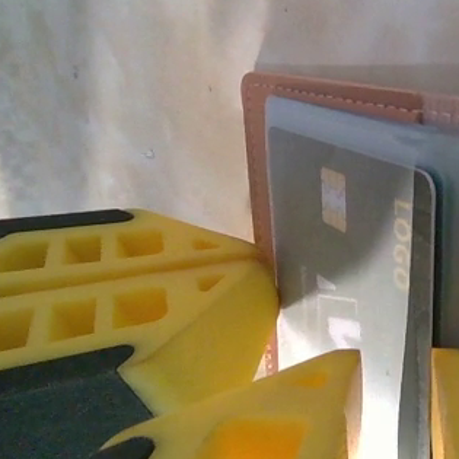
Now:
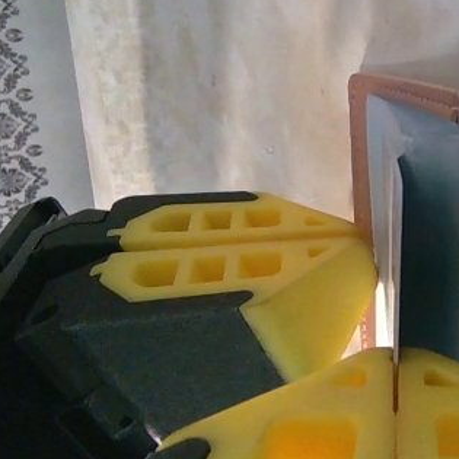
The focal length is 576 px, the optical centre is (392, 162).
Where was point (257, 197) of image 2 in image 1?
[132, 216]
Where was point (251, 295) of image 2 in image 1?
[131, 350]
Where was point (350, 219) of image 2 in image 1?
[249, 239]
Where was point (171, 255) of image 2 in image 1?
[22, 304]
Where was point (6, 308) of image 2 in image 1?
out of view
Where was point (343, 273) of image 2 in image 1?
[245, 302]
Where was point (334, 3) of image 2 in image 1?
out of view
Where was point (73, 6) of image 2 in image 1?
out of view
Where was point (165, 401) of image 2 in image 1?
out of view
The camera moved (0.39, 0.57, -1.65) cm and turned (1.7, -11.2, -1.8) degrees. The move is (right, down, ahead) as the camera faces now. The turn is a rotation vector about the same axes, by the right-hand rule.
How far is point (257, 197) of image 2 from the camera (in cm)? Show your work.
In image 1: (132, 216)
Lens distortion: small
Corrected for the turn = (132, 216) rotated by (-1.7, 11.2, 1.8) degrees = (256, 223)
Parallax in y = 223 - 197 = 26 px
Pixels from centre = 223 - 162 = 61 px
Depth = (focal length * move down - pixels from centre * move ahead) / parallax = (576 * 0.57 - 61 * (-1.65)) / 26 = (328.32 - (-100.65)) / 26 = 428.97 / 26 = 16.5 cm
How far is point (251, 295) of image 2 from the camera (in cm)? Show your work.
In image 1: (131, 350)
Lens distortion: small
Corrected for the turn = (131, 350) rotated by (-1.7, 11.2, 1.8) degrees = (250, 350)
Parallax in y = 350 - 295 = 55 px
Pixels from centre = 350 - 162 = 188 px
Depth = (focal length * move down - pixels from centre * move ahead) / parallax = (576 * 0.57 - 188 * (-1.65)) / 55 = (328.32 - (-310.2)) / 55 = 638.52 / 55 = 11.6 cm
